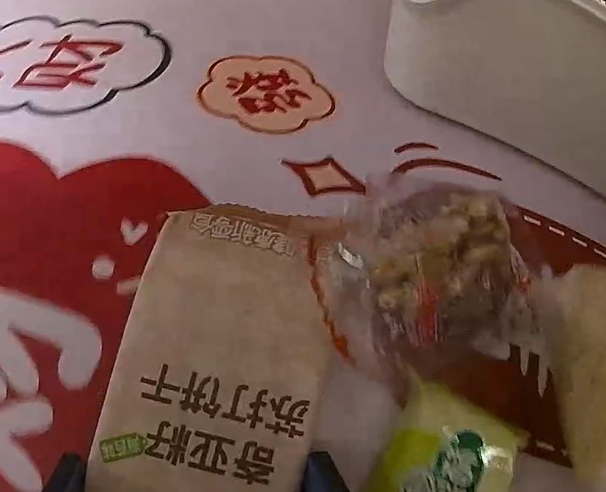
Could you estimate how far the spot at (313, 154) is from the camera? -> Close to 17.2 centimetres.
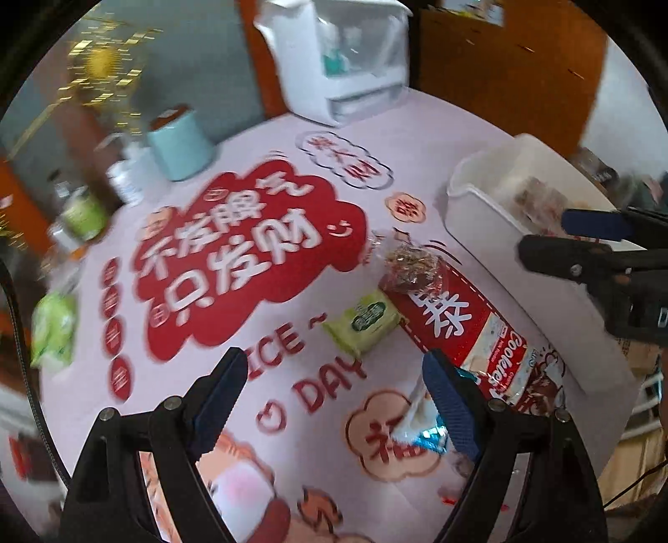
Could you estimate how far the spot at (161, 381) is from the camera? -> Close to 22.6 centimetres.
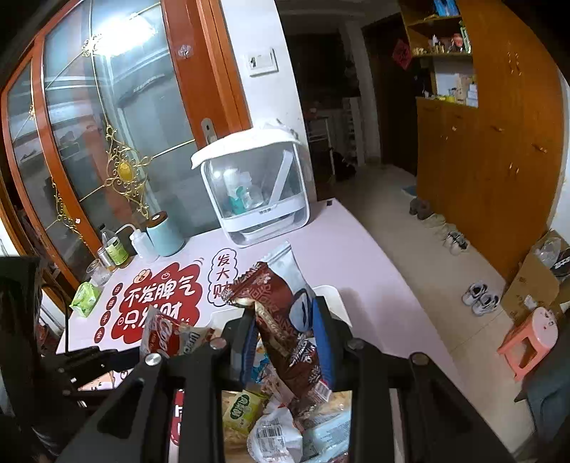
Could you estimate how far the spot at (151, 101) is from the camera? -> Close to 49.3 centimetres.
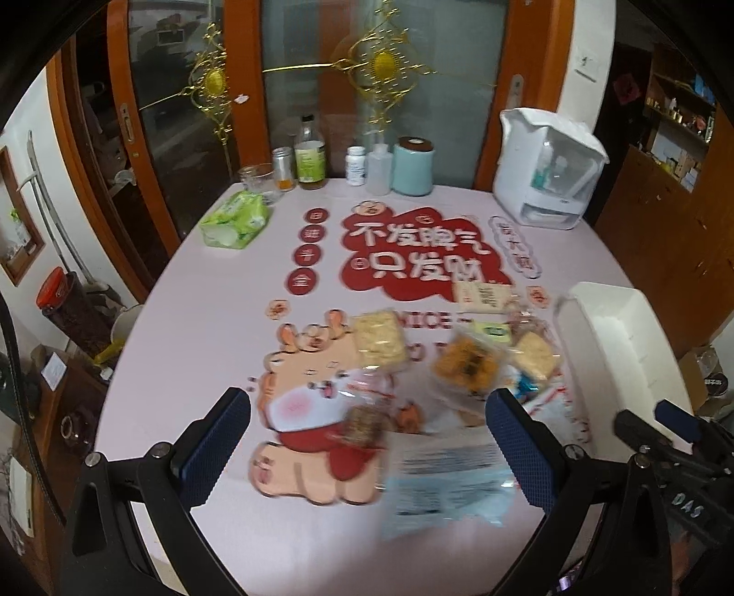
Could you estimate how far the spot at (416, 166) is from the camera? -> Close to 59.6 centimetres.
